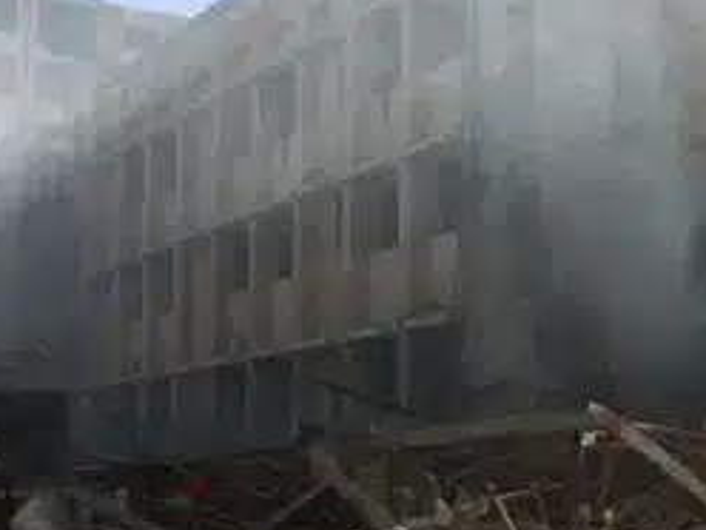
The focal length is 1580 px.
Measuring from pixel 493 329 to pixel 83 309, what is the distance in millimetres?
18325

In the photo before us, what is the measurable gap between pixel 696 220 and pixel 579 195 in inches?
60.4

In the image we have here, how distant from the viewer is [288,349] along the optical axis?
84.8 ft

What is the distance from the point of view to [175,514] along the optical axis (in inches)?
733

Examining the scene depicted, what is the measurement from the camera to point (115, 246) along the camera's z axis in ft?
114

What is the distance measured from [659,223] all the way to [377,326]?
193 inches

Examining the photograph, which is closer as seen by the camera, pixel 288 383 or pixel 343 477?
pixel 343 477

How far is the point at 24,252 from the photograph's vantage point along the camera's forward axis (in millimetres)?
39053

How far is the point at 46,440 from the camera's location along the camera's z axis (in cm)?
3525

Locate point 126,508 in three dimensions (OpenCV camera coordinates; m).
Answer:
(-2.71, 2.96, 19.69)

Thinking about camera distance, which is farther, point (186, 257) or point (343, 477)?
point (186, 257)

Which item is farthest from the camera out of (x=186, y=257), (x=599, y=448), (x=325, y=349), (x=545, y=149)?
(x=186, y=257)

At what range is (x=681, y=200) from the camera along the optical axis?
19733mm

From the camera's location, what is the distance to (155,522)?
18.8 metres

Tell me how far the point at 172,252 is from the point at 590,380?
14.1 meters

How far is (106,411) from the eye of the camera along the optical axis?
113 ft

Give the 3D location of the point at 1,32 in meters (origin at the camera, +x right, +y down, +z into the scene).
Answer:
(-12.44, -8.27, 60.36)

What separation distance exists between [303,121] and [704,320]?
8.80 metres

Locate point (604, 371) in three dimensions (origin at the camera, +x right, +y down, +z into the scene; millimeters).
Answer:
(3138, 1327, 19629)

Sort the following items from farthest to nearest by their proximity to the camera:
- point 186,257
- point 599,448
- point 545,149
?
point 186,257, point 545,149, point 599,448

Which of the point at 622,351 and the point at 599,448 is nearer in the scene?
the point at 599,448

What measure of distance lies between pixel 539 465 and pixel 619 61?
7.15m

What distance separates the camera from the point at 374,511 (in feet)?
47.6
